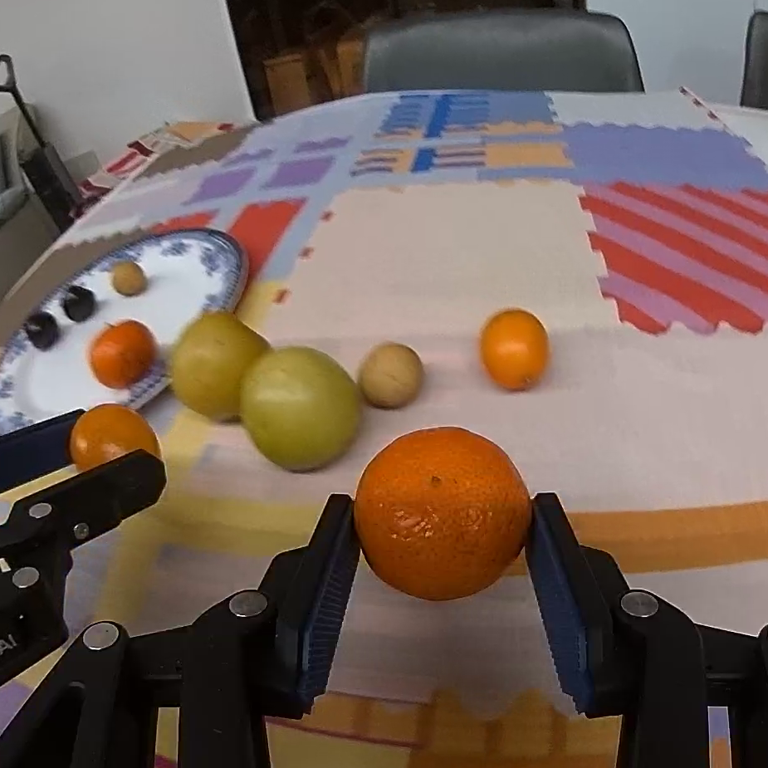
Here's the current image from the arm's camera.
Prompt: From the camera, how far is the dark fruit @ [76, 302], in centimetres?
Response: 30.2

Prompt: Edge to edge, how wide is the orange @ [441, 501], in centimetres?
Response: 3.8

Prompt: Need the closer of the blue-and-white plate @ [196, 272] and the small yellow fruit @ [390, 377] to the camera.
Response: small yellow fruit

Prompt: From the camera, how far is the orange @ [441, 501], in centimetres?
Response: 10.2

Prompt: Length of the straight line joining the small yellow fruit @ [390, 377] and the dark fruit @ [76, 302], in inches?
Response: 10.5

